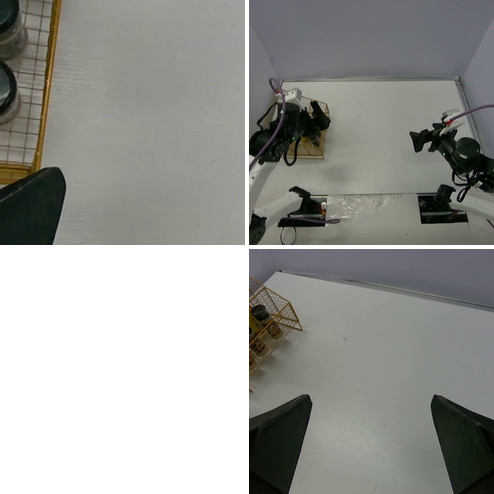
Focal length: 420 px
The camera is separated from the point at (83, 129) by 43.5 centimetres.
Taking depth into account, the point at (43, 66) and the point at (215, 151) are 20.7 centimetres apart.
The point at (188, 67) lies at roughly 46.5 centimetres from the camera.
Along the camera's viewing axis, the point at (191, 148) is 46.1 centimetres out.
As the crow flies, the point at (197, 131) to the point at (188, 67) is 7.4 centimetres.
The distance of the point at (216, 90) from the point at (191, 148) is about 7.4 centimetres.
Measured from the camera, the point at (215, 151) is 46.9 centimetres away.
